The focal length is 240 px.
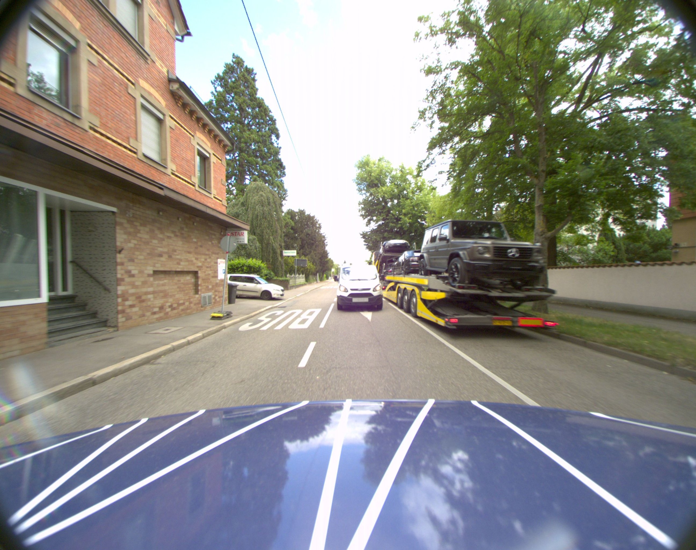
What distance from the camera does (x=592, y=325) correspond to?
721 cm

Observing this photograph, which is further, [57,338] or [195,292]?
[195,292]

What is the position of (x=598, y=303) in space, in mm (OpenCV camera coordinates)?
(10084, 1029, 9888)

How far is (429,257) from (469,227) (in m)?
1.55

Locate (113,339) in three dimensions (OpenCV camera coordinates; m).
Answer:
(-5.78, 1.50, 5.98)

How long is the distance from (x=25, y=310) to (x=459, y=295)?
835cm

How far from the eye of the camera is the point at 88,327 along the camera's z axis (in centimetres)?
578

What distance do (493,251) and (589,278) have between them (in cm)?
924

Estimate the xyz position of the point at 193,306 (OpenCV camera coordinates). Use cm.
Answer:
(-585, 109, 917)

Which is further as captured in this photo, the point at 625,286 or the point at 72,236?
the point at 625,286

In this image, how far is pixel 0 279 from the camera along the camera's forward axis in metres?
4.12

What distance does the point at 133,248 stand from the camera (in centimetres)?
660

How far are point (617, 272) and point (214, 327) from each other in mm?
14482

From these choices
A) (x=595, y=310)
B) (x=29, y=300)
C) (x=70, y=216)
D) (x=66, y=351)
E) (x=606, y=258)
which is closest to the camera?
(x=29, y=300)

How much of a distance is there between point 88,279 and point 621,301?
664 inches

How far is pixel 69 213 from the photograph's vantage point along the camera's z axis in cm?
582

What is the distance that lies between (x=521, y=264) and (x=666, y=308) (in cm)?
764

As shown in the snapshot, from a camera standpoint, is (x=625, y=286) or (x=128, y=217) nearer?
(x=128, y=217)

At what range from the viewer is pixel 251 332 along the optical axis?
24.7 ft

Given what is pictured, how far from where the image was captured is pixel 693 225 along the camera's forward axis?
13.7 m

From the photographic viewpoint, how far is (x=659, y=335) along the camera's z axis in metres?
6.07

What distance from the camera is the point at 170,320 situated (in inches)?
313

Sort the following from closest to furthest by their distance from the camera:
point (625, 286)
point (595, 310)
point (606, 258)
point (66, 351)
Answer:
point (66, 351) → point (625, 286) → point (595, 310) → point (606, 258)
